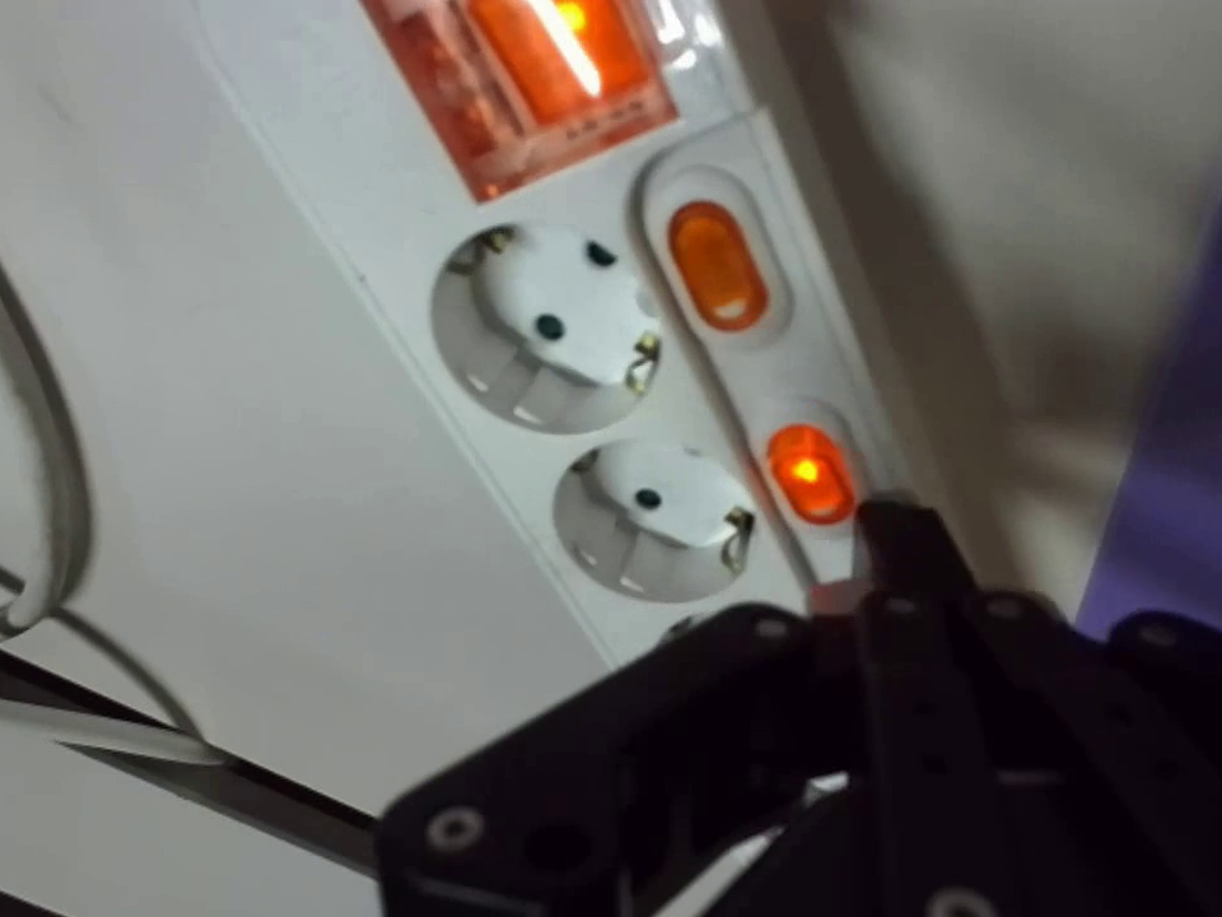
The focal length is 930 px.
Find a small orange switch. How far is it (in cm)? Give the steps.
Pixel: (812, 474)
Edge pixels: (779, 489), (846, 461)
Size in pixels = sqrt((846 - 779)**2 + (489 - 461)**2) = 73 px
Actual size ~ 1.3 cm
Distance = focal length * actual size / size in pixels = 930 * 1.3 / 73 = 16.6 cm
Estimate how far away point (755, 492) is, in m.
0.174
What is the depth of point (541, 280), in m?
0.166
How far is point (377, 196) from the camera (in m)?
0.149
